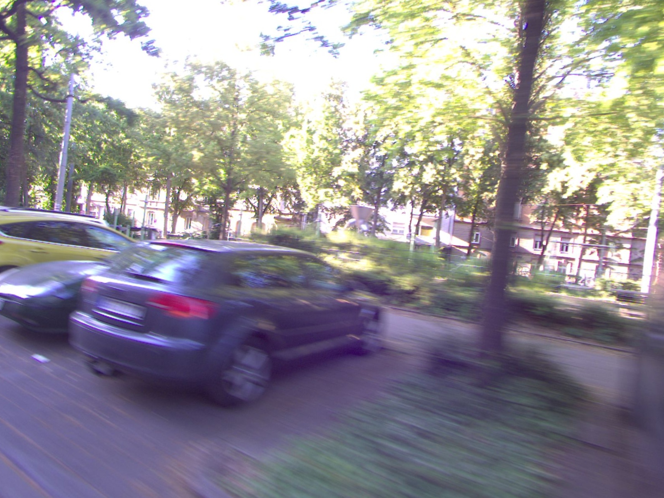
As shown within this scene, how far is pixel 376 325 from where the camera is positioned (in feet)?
19.5

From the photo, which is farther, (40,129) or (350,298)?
(40,129)

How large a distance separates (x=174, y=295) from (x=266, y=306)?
80 centimetres

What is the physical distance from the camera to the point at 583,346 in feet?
25.4

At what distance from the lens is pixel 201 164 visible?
17989 millimetres

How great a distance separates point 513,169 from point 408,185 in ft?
103

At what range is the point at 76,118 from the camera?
22786 mm

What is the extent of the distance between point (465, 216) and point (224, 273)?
42.6m

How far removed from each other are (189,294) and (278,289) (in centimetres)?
132

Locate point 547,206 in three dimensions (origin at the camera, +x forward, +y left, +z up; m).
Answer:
(42.99, -23.09, 4.41)

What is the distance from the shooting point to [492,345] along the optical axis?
162 inches

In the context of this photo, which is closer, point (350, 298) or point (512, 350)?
point (512, 350)

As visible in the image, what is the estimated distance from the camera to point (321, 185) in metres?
30.7

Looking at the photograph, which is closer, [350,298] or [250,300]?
[250,300]

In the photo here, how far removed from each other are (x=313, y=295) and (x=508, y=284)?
204cm

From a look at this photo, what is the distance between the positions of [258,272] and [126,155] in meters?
38.6

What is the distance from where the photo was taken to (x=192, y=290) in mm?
3316

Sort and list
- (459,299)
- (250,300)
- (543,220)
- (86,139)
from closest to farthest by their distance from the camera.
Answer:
(250,300) < (459,299) < (86,139) < (543,220)

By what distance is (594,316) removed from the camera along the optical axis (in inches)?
325

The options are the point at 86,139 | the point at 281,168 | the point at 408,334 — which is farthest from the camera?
the point at 86,139

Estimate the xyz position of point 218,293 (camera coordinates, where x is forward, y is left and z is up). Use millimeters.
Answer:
(3421, 937, -354)

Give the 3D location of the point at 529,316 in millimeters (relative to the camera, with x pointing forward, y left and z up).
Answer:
(9026, -4459, -1467)

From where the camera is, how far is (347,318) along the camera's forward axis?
5146 mm
